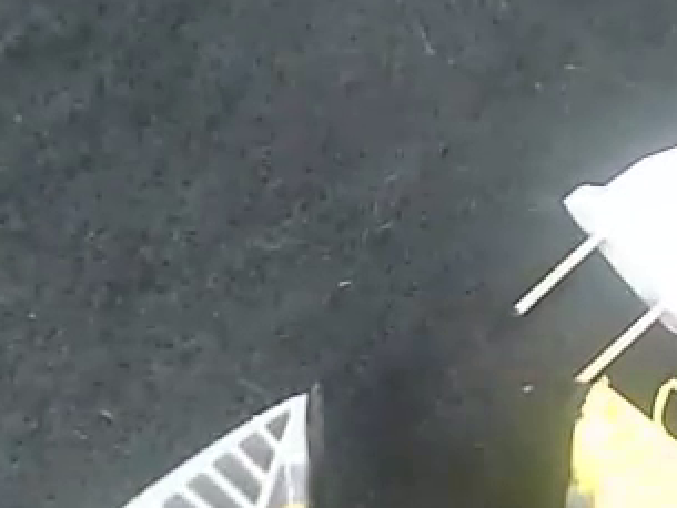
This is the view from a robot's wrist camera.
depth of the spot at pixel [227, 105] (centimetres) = 13
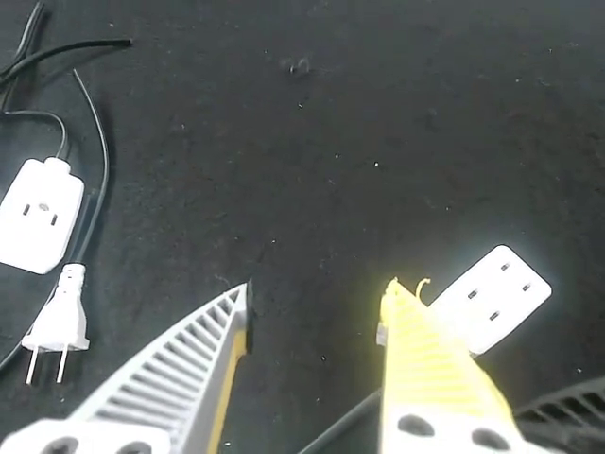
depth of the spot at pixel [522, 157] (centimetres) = 25
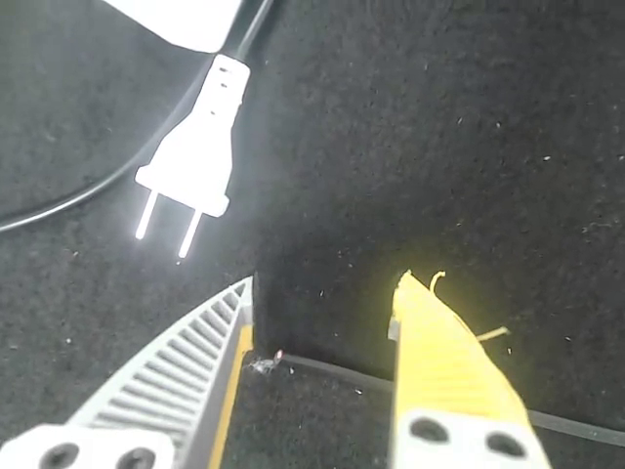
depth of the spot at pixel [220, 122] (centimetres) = 12
